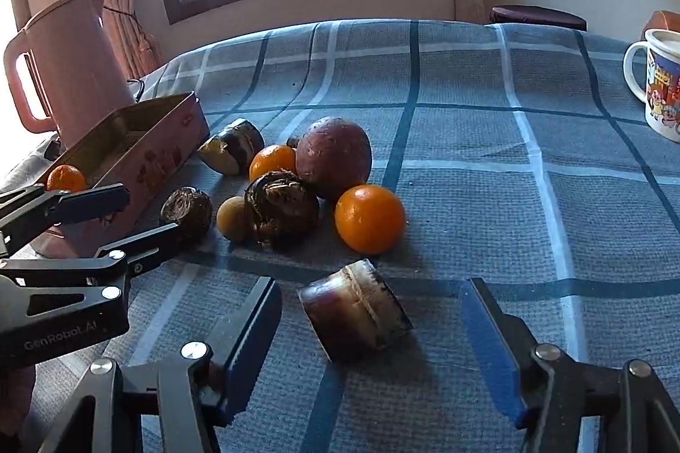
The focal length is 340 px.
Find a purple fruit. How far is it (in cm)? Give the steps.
Pixel: (335, 159)
Endpoints: (298, 175), (367, 137)
Size in pixels = √((367 - 298)² + (175 - 137)²) = 79 px
Physical size ≈ 4.7 cm
Depth = focal length × physical size / size in pixels = 340 × 4.7 / 79 = 20.2 cm
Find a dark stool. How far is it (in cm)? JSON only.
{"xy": [510, 12], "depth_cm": 164.6}
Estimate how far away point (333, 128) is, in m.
0.196
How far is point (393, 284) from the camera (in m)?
0.166
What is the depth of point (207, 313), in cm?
15.9
